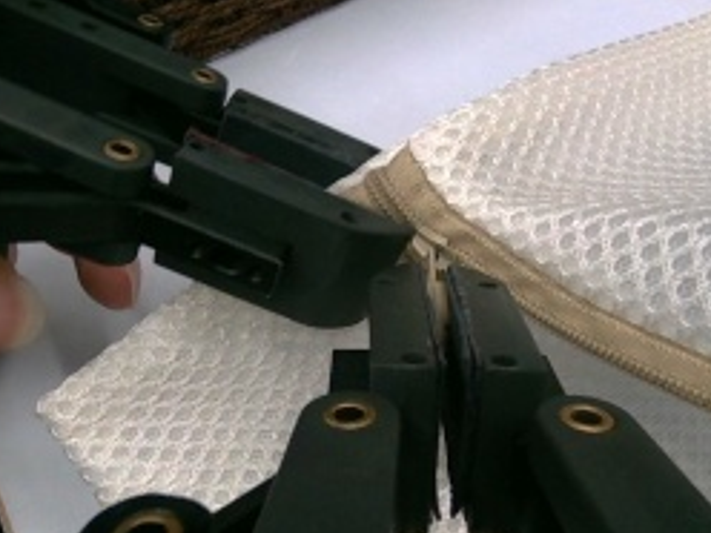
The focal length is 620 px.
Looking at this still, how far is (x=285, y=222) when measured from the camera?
0.402 feet

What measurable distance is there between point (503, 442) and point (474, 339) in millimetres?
14

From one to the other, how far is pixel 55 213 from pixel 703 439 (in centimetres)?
13.4

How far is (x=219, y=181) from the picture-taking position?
0.416 ft

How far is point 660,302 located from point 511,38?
0.621 ft

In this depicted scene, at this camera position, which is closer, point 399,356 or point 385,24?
point 399,356

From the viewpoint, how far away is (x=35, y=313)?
0.145m

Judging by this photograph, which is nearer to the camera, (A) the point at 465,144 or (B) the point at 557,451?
(B) the point at 557,451

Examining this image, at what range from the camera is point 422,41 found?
0.263 m

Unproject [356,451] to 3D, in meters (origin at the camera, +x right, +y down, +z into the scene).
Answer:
(0.000, 0.019, 0.065)

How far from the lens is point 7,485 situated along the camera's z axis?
0.159m

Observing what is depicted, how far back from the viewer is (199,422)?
121mm

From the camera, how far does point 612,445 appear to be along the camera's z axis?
63mm

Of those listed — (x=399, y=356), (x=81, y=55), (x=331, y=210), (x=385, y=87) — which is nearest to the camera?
(x=399, y=356)

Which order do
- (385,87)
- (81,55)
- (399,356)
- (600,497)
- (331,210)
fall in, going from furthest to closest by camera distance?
(385,87)
(81,55)
(331,210)
(399,356)
(600,497)

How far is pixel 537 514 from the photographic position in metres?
0.070

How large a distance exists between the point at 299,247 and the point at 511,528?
63 millimetres

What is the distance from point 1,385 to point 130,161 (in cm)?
9.9

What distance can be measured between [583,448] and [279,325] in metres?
0.091

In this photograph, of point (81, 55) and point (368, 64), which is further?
point (368, 64)

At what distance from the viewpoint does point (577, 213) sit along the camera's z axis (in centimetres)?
10.5

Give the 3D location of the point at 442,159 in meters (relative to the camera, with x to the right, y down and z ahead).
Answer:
(0.017, -0.020, 0.118)

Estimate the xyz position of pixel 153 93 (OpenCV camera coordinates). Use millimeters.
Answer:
(-47, -40, 149)
